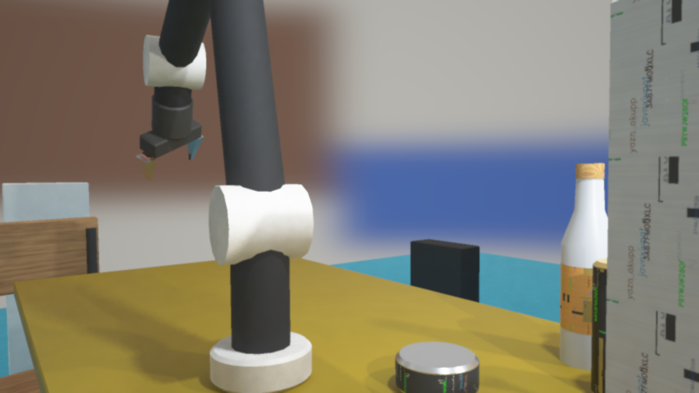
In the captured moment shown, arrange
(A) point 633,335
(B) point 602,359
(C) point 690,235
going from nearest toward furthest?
(C) point 690,235, (A) point 633,335, (B) point 602,359

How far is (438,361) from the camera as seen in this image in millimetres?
502

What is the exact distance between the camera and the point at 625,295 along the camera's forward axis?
239 millimetres

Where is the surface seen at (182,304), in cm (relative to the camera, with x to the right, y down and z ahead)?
(-28.8, 18.6, 87.2)

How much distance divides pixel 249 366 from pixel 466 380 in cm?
21.2

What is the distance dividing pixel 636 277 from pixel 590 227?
14.18 inches

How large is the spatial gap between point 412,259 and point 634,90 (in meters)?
2.000

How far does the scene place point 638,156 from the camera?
23.1cm

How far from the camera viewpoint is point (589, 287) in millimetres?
562

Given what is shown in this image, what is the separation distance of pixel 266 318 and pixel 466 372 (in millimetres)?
207

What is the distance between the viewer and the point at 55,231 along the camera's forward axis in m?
1.352

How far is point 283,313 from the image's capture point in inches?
21.22

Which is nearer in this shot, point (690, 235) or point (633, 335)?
point (690, 235)

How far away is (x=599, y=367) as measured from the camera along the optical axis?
0.488 meters

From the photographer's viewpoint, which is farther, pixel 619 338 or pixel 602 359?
pixel 602 359

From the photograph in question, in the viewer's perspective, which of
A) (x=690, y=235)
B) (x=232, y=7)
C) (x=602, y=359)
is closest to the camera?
(x=690, y=235)

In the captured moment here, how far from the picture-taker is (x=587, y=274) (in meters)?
0.562

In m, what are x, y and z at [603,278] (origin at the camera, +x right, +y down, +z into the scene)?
(0.241, 0.078, 0.482)

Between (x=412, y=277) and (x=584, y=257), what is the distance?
166.6cm

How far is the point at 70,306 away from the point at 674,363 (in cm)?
89.7

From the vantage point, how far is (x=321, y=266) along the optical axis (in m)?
1.228

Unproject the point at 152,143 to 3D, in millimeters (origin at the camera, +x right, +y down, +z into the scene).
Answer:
(-359, -97, 923)
